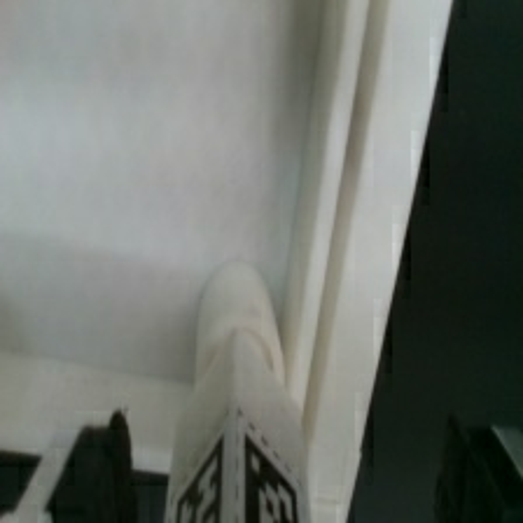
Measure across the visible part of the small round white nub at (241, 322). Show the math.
True size ≈ 2.9 cm
Edges: (199, 322), (274, 322)
Size in the image = 274 − 199 = 75 px
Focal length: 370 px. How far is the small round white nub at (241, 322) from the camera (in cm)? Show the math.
Distance from the camera = focal length × true size ÷ size in the image = 370 × 2.9 ÷ 75 = 14.3 cm
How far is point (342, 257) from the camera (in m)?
0.131
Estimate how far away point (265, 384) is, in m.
0.116
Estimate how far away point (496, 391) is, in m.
0.190
